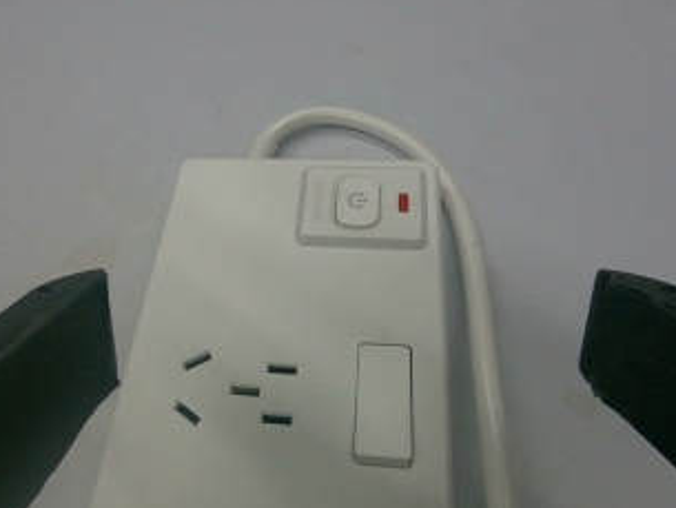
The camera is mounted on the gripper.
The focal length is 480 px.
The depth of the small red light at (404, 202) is 14.5 cm.
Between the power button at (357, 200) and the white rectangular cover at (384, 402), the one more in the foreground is the white rectangular cover.
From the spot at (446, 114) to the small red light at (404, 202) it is 6.9 cm.
